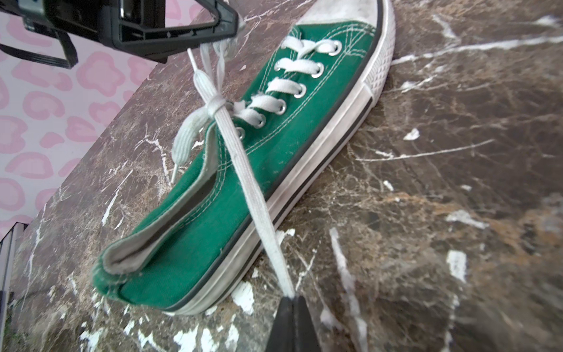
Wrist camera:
Okay, the surface at (57, 245) versus the surface at (130, 0): which one's closer to the camera?

the surface at (130, 0)

Camera distance of the surface at (324, 339)? Round it.

0.10 meters

i need the depth for the surface at (171, 205)
Round it.

0.14 meters

Find the depth of the surface at (364, 134). Round it.

0.14 meters

Would the surface at (379, 312) be farther from the viewpoint than the surface at (187, 179)?

no

